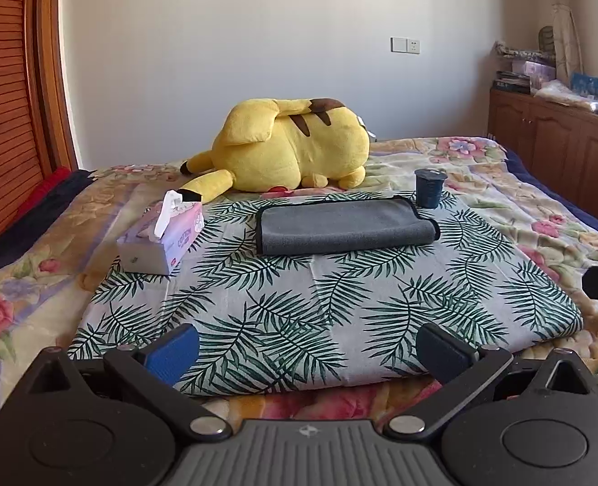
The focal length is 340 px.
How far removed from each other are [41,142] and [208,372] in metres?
0.87

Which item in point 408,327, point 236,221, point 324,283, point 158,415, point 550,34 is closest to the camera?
point 158,415

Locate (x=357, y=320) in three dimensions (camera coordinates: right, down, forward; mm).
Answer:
(68, 89, 380)

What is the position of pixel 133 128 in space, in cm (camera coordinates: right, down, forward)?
(-93.4, -64.1, 166.0)

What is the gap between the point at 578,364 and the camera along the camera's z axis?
68 millimetres

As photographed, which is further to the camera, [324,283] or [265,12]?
[265,12]

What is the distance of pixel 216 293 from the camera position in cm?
41.9

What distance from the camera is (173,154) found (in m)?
1.77

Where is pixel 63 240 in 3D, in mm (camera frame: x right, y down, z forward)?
(-483, -6, 567)

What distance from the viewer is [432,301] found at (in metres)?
0.40

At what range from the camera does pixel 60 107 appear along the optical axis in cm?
142.1

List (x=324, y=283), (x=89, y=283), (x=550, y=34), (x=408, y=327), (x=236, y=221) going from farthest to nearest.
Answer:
1. (x=550, y=34)
2. (x=236, y=221)
3. (x=89, y=283)
4. (x=324, y=283)
5. (x=408, y=327)

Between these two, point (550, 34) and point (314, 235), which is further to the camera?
point (550, 34)

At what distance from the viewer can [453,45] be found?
155.8cm

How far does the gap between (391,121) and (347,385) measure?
1.76 m

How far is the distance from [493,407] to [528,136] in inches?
75.17

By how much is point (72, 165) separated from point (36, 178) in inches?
42.55

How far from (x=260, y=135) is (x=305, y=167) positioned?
0.14 meters

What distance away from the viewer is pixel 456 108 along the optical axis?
1746 mm

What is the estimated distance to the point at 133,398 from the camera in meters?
0.07

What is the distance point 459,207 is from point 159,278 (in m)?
0.59

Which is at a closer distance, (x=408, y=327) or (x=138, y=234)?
(x=408, y=327)

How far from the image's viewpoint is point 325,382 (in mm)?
301
